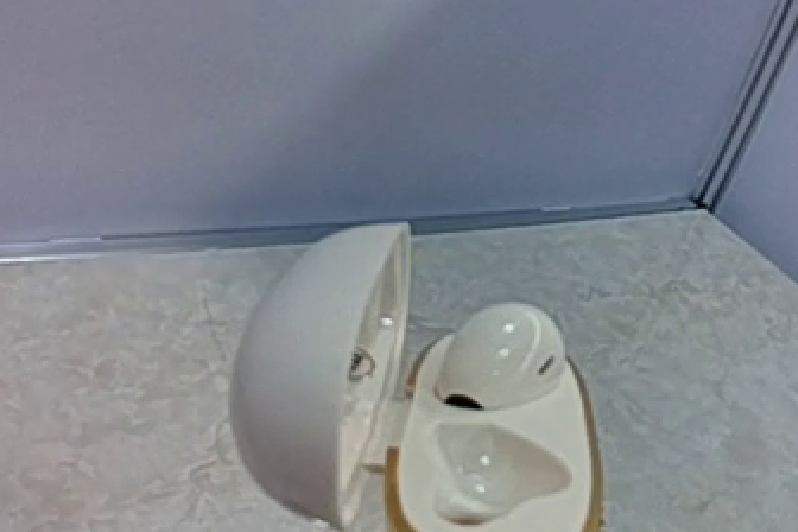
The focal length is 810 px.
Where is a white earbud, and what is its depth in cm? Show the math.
Pixel: (502, 362)
Opposite edges: (445, 357), (564, 357)
Size in pixels = 564 - 445 = 119 px
True size ≈ 1.4 cm
Distance from the camera = focal length * true size / size in pixels = 810 * 1.4 / 119 = 9.5 cm
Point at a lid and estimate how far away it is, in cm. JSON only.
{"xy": [319, 357], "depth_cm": 7.7}
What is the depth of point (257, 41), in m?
0.610
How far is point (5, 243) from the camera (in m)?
0.551
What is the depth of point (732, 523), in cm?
53.2
